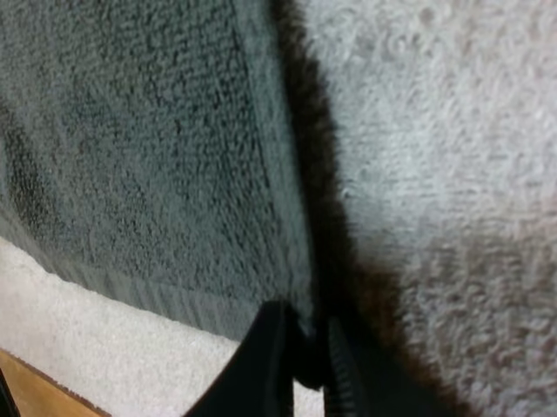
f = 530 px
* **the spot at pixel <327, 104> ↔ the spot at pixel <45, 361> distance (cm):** 26.1
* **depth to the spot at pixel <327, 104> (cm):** 10.3
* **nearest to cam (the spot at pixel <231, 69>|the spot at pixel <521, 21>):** spot at pixel <521, 21>
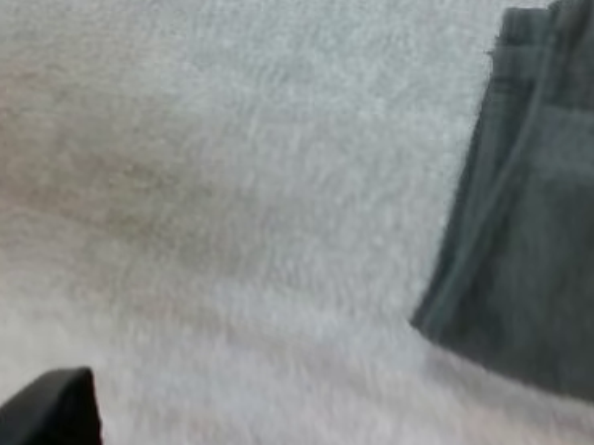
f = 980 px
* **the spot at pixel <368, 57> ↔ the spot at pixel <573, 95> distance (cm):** 10.2
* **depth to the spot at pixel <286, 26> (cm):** 48.7
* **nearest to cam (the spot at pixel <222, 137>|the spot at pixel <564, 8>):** spot at pixel <564, 8>
